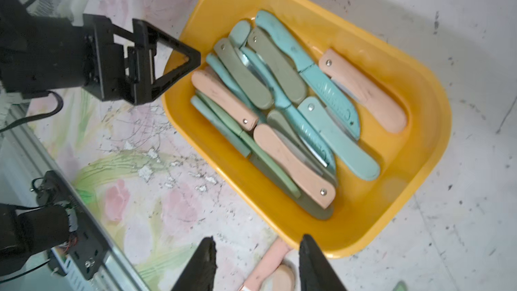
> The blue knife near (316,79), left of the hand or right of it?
right
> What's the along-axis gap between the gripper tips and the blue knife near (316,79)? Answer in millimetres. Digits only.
169
